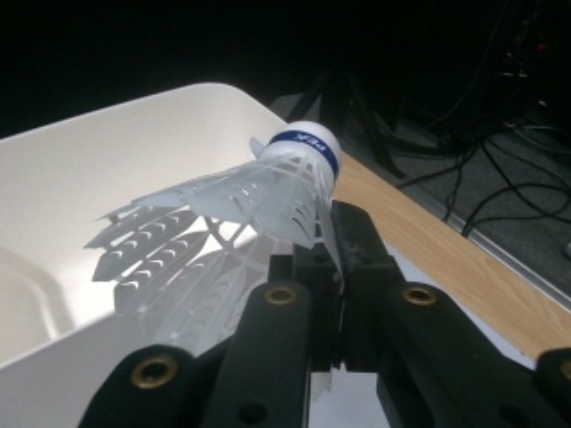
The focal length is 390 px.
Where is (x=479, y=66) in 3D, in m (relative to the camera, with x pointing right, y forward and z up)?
(0.616, 1.222, 0.469)

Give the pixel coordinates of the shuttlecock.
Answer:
(241,207)

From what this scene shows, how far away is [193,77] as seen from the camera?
1.35 metres

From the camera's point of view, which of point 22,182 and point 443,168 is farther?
point 443,168

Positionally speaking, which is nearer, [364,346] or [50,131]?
[364,346]

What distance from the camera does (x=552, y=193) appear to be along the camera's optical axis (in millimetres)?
1433

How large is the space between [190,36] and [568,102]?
1484 millimetres

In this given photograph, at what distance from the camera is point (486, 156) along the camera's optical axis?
5.240 feet

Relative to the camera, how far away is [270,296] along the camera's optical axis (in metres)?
0.07

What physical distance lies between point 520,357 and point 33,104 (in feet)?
4.18

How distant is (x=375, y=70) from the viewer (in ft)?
4.56

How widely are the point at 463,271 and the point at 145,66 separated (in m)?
1.16

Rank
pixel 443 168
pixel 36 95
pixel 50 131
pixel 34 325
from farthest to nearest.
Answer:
1. pixel 443 168
2. pixel 36 95
3. pixel 34 325
4. pixel 50 131

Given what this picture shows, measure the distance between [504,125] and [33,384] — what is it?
6.427 ft

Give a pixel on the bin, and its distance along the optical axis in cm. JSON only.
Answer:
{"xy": [18, 205], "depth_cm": 31.6}

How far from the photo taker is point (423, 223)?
1.549 ft

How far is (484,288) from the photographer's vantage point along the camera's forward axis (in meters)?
0.41

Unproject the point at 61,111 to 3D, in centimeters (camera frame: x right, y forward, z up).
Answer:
(-66.8, 115.6, 30.6)

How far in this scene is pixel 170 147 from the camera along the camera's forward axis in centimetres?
37.5
